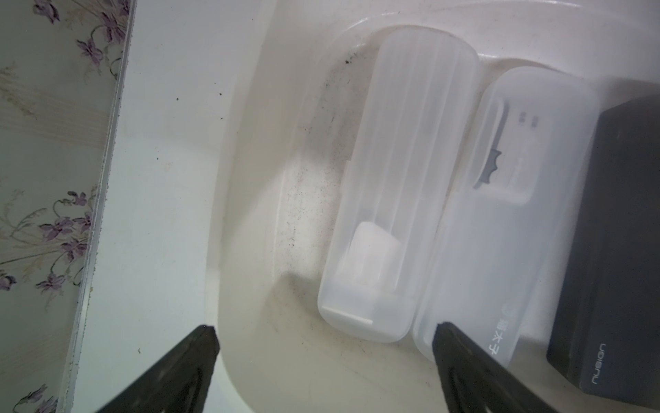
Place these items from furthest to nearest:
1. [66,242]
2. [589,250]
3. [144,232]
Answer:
[66,242], [144,232], [589,250]

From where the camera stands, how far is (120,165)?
8.31 inches

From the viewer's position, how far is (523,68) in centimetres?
18.2

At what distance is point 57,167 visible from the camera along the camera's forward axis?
8.96 inches

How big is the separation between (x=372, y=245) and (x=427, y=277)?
52 mm

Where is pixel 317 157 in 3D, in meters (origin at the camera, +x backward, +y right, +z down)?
(-0.197, -0.008, -0.037)

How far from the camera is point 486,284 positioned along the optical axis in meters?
0.19

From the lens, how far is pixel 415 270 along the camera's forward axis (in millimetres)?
194

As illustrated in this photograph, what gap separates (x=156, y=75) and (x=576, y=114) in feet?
1.16

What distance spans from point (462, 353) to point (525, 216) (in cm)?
16.3

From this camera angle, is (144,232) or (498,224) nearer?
(498,224)

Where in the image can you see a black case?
(614,250)

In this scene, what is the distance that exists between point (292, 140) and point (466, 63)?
0.15m

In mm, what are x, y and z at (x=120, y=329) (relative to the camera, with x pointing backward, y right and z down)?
(-216, -194, 110)

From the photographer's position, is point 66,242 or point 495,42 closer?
point 495,42

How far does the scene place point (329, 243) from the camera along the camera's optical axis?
199 millimetres

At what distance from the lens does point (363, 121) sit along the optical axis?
0.635 feet

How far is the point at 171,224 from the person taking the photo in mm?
209

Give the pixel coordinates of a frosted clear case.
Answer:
(396, 179)
